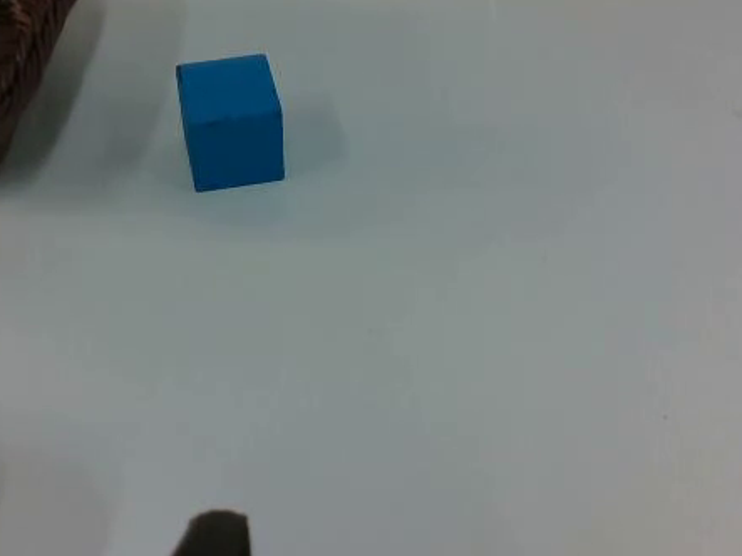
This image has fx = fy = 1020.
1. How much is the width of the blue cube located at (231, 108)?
48 millimetres wide.
